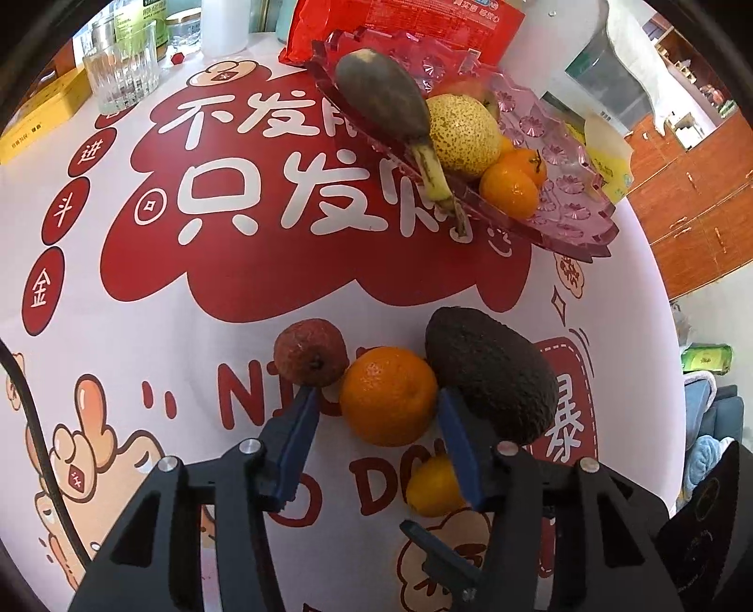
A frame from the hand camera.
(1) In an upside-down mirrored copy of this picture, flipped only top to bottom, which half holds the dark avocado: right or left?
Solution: right
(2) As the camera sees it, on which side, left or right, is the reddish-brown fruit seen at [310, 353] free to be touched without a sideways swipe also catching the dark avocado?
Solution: left
